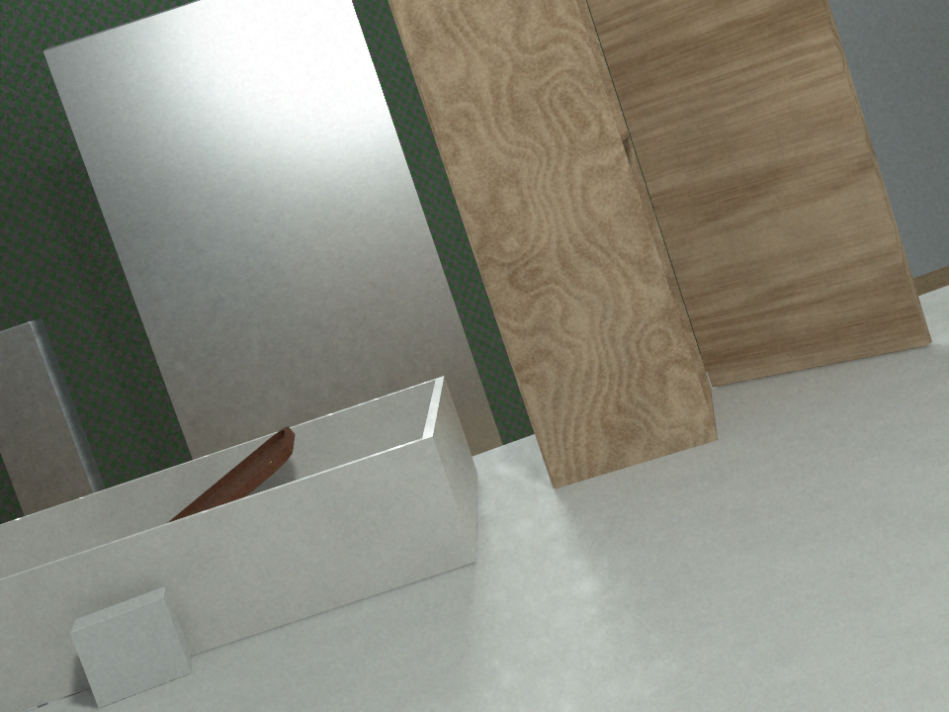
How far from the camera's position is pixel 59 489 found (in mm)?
3463

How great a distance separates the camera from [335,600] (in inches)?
54.12

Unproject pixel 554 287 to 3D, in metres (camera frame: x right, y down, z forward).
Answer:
(0.079, -0.069, 1.523)

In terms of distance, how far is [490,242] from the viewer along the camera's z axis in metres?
1.52

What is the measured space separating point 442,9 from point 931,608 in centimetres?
82.2

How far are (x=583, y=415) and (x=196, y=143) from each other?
2107 millimetres

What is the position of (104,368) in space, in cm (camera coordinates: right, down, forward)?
(-112.0, 3.7, 462.1)

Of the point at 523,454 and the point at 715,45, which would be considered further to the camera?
the point at 523,454

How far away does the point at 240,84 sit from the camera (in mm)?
3442

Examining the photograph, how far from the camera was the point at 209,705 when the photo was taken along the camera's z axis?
3.972ft

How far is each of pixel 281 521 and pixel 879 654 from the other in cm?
64.3

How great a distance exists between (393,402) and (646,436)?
340 millimetres

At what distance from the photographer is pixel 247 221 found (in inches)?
136.49

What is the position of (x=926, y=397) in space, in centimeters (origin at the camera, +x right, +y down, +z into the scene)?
(41.9, 3.8, 141.4)

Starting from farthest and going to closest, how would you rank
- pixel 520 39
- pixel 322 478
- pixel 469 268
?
1. pixel 469 268
2. pixel 520 39
3. pixel 322 478

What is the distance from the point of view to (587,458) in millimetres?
1547

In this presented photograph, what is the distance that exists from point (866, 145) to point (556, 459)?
1.519 feet

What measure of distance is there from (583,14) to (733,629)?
94.9 cm

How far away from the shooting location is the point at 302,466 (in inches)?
69.16

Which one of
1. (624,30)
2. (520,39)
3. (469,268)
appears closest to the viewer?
(520,39)

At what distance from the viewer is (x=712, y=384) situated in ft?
5.89

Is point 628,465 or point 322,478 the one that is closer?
point 322,478

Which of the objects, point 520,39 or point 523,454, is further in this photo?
point 523,454
